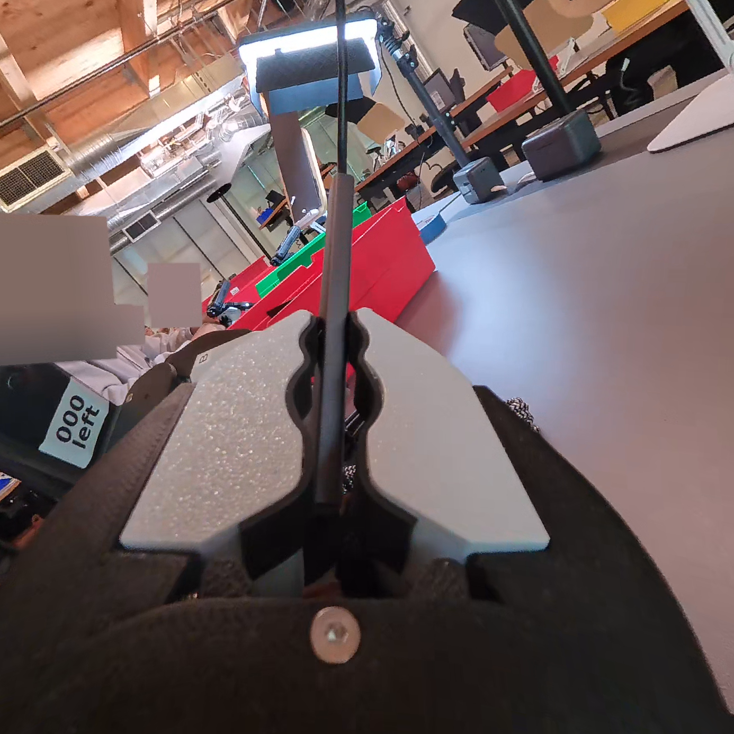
Q: Quick one: depth of the light panel @ (311, 64)?
A: 30.7 inches
Q: How far does the light panel @ (311, 64) sit from the hub @ (337, 251)?
A: 33.2 inches
Q: depth from camera for the surface at (43, 45)
A: 132.8 inches
Q: What is the depth value of the hub @ (337, 251)?
A: 5.6 inches
Q: Between the surface at (446, 478) and the surface at (620, 698), which is nearer the lens?
A: the surface at (620, 698)
Q: Given the surface at (305, 551) and the surface at (318, 592), return the one closer to the camera.
A: the surface at (305, 551)
Q: What depth would a depth sensor at the camera report for the surface at (322, 571)?
A: 7.8 inches
Q: Does the surface at (41, 465) fall at a range of less than 10 inches from the camera? Answer yes or no.
A: yes
